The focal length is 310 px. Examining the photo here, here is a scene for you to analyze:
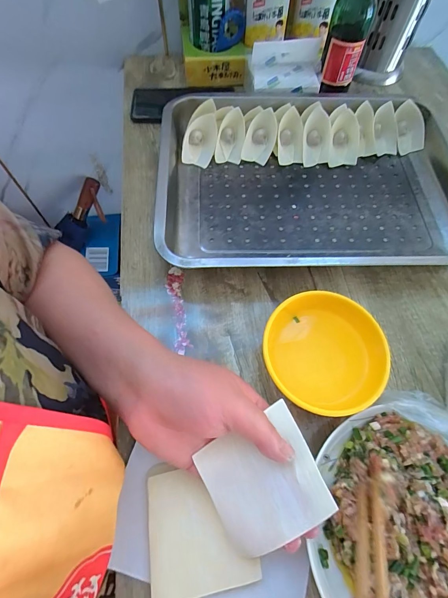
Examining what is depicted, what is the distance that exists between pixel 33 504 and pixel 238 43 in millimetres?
655

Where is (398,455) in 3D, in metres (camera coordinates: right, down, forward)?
(0.144, 0.128, 0.254)

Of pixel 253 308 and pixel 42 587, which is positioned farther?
pixel 253 308

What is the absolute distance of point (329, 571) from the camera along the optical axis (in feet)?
0.789

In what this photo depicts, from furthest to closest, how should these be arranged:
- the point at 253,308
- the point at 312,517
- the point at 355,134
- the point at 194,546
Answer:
the point at 355,134
the point at 253,308
the point at 194,546
the point at 312,517

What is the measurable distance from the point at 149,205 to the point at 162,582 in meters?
0.384

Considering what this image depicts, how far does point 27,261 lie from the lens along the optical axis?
0.287 meters

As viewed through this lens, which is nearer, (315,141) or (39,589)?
(39,589)

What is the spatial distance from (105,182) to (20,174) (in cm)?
18.7

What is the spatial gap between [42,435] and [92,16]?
0.641 m

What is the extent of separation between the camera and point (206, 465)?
23.7 cm

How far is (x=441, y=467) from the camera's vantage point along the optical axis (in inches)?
9.81

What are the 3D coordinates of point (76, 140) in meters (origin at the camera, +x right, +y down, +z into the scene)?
(-0.327, -0.357, 0.700)

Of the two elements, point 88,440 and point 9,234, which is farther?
point 9,234

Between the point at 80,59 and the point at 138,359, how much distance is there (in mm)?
622

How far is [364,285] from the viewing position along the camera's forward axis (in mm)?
367

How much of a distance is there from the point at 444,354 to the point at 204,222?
1.030ft

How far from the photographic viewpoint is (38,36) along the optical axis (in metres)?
0.525

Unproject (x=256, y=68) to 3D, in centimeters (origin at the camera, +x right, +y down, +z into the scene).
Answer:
(5.2, -35.5, 47.1)

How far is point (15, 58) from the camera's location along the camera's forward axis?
21.77 inches

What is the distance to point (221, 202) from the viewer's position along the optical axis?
1.365 feet

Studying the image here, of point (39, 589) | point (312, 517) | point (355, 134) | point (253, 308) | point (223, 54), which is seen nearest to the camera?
point (39, 589)

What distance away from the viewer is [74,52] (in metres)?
0.557
